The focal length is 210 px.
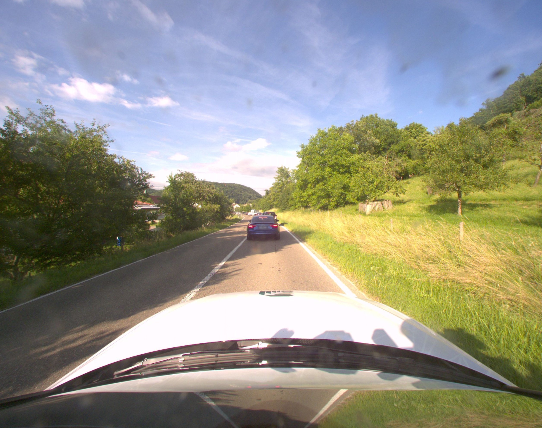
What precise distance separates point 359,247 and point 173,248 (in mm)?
7840

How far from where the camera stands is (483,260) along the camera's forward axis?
14.3 feet

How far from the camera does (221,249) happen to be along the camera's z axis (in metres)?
8.73

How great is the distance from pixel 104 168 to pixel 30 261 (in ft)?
12.8

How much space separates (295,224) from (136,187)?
14.9m

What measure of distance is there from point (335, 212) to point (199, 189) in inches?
661

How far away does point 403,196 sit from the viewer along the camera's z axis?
23.8 metres

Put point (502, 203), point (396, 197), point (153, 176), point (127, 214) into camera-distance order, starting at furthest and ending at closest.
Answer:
point (396, 197) > point (502, 203) > point (153, 176) > point (127, 214)

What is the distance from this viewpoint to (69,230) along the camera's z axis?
25.1 ft

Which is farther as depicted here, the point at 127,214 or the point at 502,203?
the point at 502,203

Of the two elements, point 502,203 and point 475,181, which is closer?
point 475,181

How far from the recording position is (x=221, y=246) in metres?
9.55

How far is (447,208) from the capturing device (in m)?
13.9

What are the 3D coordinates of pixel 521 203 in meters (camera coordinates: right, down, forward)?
(14.34, -0.60, 11.85)

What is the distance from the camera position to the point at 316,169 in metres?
28.5

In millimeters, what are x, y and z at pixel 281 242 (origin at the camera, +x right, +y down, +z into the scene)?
(524, 1410, 10606)

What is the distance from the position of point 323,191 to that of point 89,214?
75.1 feet

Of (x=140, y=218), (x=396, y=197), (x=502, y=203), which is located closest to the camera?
(x=140, y=218)

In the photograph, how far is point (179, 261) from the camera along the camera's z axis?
677cm

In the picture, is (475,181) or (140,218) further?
(475,181)

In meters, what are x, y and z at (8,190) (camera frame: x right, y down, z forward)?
(-7.45, -0.65, 6.03)

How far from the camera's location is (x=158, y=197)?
704 inches

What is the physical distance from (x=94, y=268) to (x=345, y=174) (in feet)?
94.4
